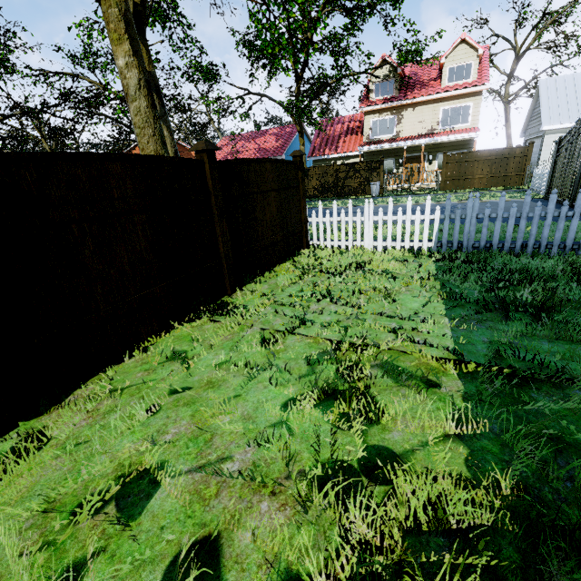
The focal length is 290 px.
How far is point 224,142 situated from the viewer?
33.6 m

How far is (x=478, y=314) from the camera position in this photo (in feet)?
11.3

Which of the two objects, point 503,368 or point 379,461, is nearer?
point 379,461

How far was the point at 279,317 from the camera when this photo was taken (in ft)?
12.5

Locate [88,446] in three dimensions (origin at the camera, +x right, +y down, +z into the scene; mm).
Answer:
(-1471, 1134, 2115)

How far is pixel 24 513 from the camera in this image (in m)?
1.64

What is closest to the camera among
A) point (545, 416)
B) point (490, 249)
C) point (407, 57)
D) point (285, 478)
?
point (285, 478)

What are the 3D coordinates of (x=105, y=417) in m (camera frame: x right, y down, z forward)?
(-1.51, 1.04, 2.38)

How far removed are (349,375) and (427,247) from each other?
4.88 m

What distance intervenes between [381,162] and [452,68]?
7947 millimetres

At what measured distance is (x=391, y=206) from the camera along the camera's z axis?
6.30 m

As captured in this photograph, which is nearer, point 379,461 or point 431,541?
point 431,541

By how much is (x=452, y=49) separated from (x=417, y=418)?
26.5m

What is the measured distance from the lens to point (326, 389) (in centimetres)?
241

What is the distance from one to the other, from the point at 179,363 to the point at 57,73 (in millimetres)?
35265

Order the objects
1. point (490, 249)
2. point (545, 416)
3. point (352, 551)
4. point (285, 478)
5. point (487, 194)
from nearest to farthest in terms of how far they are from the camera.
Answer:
1. point (352, 551)
2. point (285, 478)
3. point (545, 416)
4. point (490, 249)
5. point (487, 194)

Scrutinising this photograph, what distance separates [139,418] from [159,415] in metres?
0.14

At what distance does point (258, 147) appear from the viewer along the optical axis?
29938 mm

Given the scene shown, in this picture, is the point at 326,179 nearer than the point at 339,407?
No

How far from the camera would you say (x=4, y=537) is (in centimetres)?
154

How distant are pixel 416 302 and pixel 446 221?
9.86 feet

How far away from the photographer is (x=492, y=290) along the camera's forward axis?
4023mm

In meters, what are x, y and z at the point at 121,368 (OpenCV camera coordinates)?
(-1.76, 0.81, 3.03)
